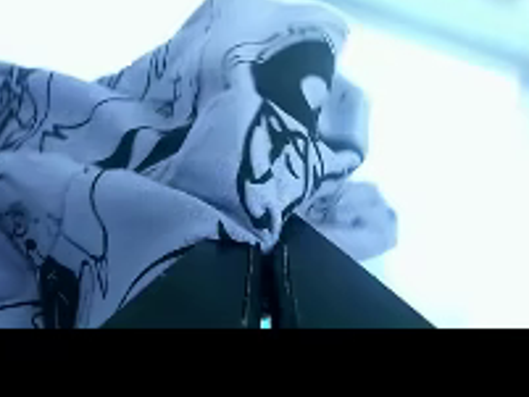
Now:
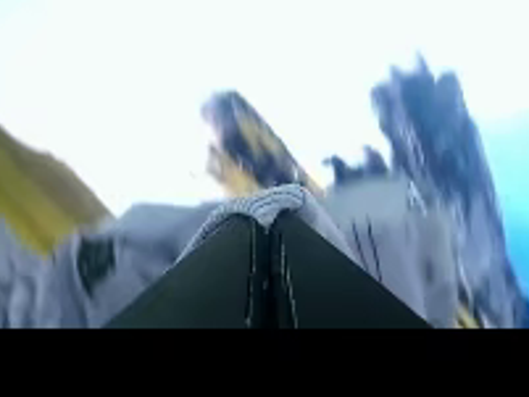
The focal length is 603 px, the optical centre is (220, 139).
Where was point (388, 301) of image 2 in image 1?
on the gripper
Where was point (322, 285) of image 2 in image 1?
on the gripper
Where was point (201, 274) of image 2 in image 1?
on the gripper
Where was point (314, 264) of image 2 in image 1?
on the gripper
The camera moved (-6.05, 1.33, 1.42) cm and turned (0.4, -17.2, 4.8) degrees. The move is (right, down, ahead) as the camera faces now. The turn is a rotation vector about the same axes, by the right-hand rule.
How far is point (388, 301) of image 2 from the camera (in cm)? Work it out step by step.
Same point in image 1: it moves with the camera, so can't triangulate
Depth ≈ 11.3 cm
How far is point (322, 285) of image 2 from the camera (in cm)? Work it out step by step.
Same point in image 1: it moves with the camera, so can't triangulate
Depth ≈ 12.0 cm
